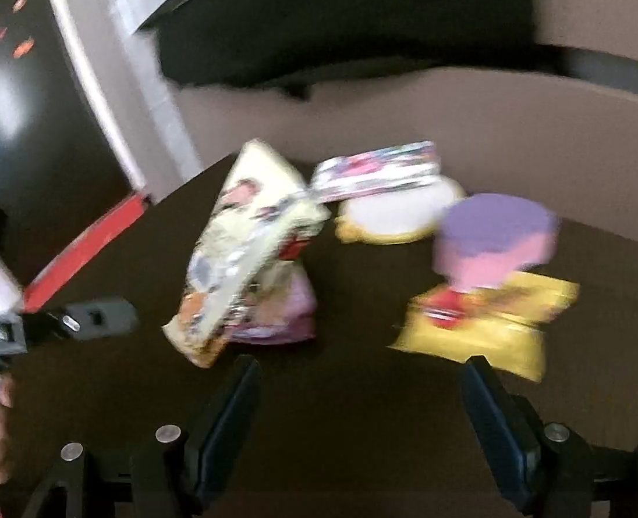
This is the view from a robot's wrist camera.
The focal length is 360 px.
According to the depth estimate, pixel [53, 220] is 1820 mm from the camera.
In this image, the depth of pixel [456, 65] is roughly 253 mm.
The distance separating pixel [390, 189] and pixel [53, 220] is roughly 2334 mm.
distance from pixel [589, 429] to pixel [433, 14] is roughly 297 mm
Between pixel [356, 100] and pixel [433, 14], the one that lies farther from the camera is pixel [356, 100].
